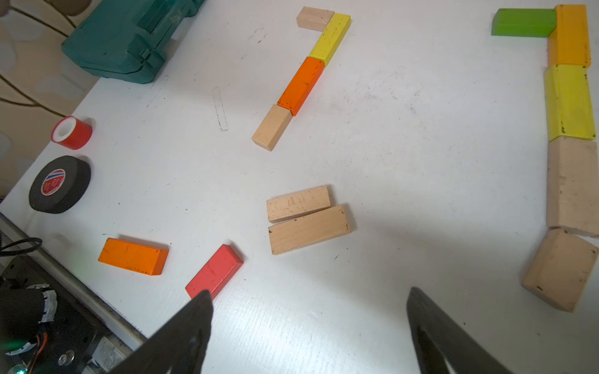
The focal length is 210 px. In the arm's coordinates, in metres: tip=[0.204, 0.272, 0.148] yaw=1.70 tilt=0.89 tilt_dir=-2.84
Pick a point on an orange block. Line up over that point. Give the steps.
Orange block: pixel (300, 86)
Spot straight below the gripper: (330, 290)
Gap right in the image: about -0.031 m
Gap up in the image: about 0.255 m
Image right, in the arm's axes = (cos(yaw), sin(yaw)) = (cos(1.70), sin(1.70)) = (-0.129, 0.992)
Image up, in the arm's axes = (-sin(yaw), cos(yaw)) = (-0.992, -0.129)
Move = gap right * image right + gap up * image up = -0.031 * (-0.129, 0.992) + 0.255 * (-0.992, -0.129) = (-0.249, -0.064) m
New position = tip + move = (0.204, 0.272) + (-0.249, -0.064) = (-0.045, 0.208) m
Length of the move = sqrt((-0.249)^2 + (-0.064)^2) = 0.257 m
Lined up to begin with (within 0.02 m)? 0.257 >= 0.02, so no
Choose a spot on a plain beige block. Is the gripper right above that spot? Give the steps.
Plain beige block: pixel (321, 226)
Spot straight below the gripper: (330, 290)
Gap right in the image: about -0.006 m
Gap up in the image: about 0.060 m
Image right, in the arm's axes = (cos(yaw), sin(yaw)) = (cos(1.70), sin(1.70)) = (-0.129, 0.992)
Image up, in the arm's axes = (-sin(yaw), cos(yaw)) = (-0.992, -0.129)
Move = gap right * image right + gap up * image up = -0.006 * (-0.129, 0.992) + 0.060 * (-0.992, -0.129) = (-0.059, -0.014) m
New position = tip + move = (0.204, 0.272) + (-0.059, -0.014) = (0.145, 0.258) m
Length of the move = sqrt((-0.059)^2 + (-0.014)^2) = 0.061 m
Lined up (within 0.02 m)? 0.061 >= 0.02, so no
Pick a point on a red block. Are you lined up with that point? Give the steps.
Red block: pixel (213, 277)
Spot straight below the gripper: (330, 290)
Gap right in the image: about -0.131 m
Gap up in the image: about 0.011 m
Image right, in the arm's axes = (cos(yaw), sin(yaw)) = (cos(1.70), sin(1.70)) = (-0.129, 0.992)
Image up, in the arm's axes = (-sin(yaw), cos(yaw)) = (-0.992, -0.129)
Move = gap right * image right + gap up * image up = -0.131 * (-0.129, 0.992) + 0.011 * (-0.992, -0.129) = (0.006, -0.131) m
New position = tip + move = (0.204, 0.272) + (0.006, -0.131) = (0.210, 0.141) m
Length of the move = sqrt(0.006^2 + (-0.131)^2) = 0.131 m
Lined up (within 0.02 m)? 0.131 >= 0.02, so no
